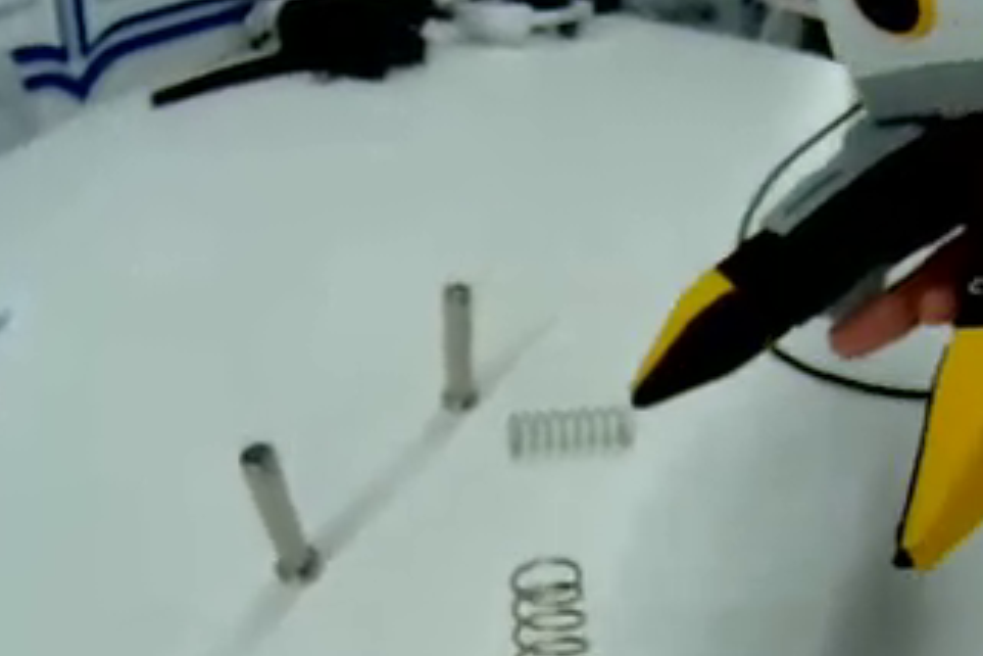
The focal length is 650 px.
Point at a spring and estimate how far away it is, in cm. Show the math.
Location: (598, 427)
Opposite edges: (508, 435), (630, 427)
Span in the image = √((630 - 508)² + (435 - 427)²) = 122 px
Actual span ≈ 5.4 cm
Depth = focal length × actual span / span in the image = 650 × 5.4 / 122 = 28.8 cm
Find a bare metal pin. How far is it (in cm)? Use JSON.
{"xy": [298, 559], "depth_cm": 20.9}
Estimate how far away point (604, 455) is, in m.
0.270
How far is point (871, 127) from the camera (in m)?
0.181
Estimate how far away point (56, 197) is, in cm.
48.8
